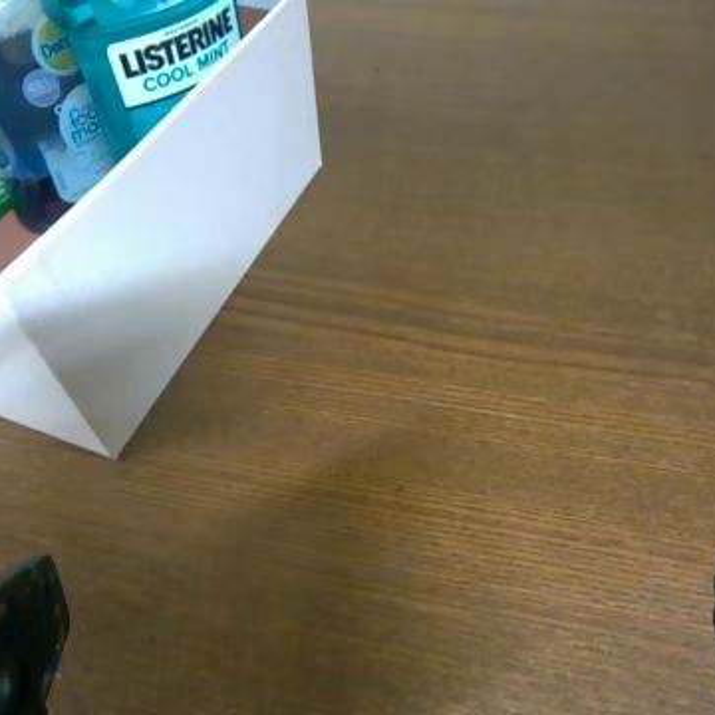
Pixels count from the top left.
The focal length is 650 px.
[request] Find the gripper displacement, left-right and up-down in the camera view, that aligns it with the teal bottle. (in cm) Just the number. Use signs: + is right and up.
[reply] (-8.3, +7.8)
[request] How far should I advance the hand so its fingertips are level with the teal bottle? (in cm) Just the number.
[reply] 18.7
